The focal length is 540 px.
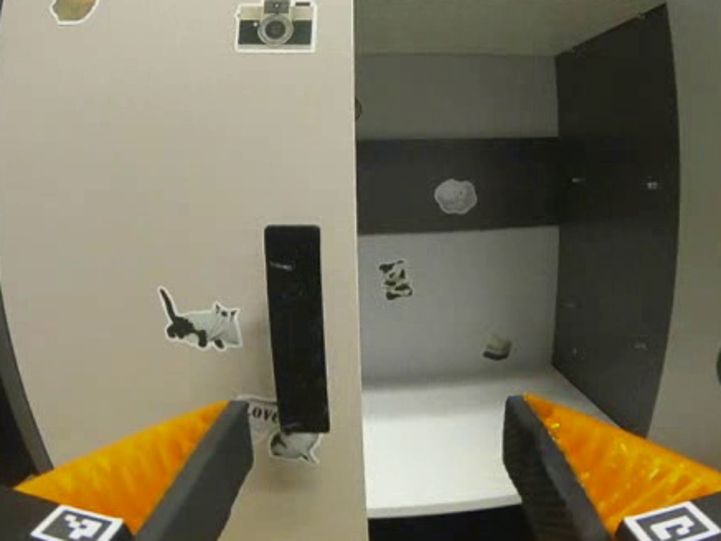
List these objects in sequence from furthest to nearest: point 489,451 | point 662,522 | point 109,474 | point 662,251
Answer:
point 489,451, point 662,251, point 109,474, point 662,522

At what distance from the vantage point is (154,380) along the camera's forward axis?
1.121 ft

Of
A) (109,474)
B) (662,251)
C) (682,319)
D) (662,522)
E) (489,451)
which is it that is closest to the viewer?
(662,522)

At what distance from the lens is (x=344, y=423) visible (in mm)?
356

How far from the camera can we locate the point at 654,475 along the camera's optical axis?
0.10 m

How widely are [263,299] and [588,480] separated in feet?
0.83

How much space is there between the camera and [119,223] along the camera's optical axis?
12.27 inches

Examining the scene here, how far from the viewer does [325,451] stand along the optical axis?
362 mm

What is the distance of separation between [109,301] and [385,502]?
0.949 ft

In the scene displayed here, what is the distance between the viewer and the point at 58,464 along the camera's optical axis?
365mm

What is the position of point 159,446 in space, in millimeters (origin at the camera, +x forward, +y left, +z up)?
(126, 52, -55)

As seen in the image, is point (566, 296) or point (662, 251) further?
point (566, 296)

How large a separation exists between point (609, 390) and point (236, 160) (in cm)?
44.1

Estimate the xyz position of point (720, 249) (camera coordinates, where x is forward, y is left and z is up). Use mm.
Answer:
(286, -231, 2)

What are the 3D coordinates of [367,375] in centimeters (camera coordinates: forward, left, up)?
(68.2, -0.8, -15.8)

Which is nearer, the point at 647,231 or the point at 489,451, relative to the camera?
the point at 647,231

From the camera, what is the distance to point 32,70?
11.06 inches

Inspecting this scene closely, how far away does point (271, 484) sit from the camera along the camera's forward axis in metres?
0.37

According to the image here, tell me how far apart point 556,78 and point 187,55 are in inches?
18.19

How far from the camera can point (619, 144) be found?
0.44m

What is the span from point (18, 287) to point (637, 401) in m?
0.52

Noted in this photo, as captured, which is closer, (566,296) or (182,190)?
(182,190)

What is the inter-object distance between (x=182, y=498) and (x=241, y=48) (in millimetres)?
280
